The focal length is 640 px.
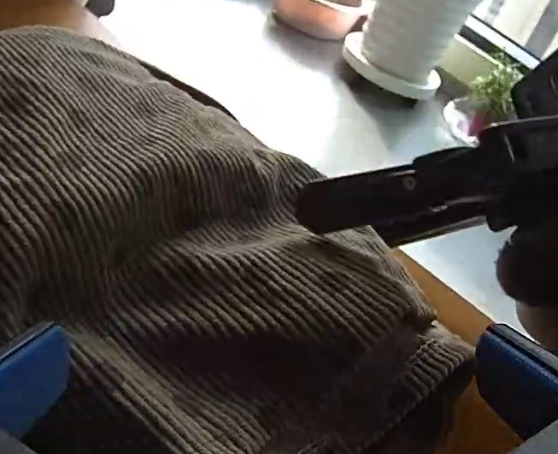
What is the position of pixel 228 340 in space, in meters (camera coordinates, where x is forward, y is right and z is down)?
(0.186, -0.015, 0.033)

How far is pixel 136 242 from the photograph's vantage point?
0.195 m

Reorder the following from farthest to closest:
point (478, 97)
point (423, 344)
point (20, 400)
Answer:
1. point (478, 97)
2. point (423, 344)
3. point (20, 400)

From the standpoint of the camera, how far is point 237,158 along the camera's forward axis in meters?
0.231

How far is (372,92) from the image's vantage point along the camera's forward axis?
5.967ft

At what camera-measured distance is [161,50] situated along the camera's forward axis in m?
1.579

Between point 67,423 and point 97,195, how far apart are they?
0.068 metres

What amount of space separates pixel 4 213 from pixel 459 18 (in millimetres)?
1719

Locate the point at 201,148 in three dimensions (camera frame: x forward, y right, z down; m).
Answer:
(0.223, -0.027, -0.028)

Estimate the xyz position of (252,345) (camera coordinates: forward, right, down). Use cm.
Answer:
(18.8, -0.8, 3.5)

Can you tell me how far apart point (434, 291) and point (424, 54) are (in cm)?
154.6

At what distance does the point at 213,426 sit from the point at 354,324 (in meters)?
0.053

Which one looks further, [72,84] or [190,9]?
[190,9]

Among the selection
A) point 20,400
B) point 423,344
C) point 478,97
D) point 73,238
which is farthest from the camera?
point 478,97

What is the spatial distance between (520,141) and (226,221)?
0.113 meters

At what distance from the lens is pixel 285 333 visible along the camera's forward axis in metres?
0.189

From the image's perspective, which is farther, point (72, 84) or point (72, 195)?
point (72, 84)

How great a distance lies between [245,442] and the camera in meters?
0.179

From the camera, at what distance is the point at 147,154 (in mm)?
210

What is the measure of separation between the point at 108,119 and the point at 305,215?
78 millimetres

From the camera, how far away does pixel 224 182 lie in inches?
8.77

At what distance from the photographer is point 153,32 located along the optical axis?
163.9cm

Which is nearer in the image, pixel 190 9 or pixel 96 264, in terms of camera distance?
pixel 96 264
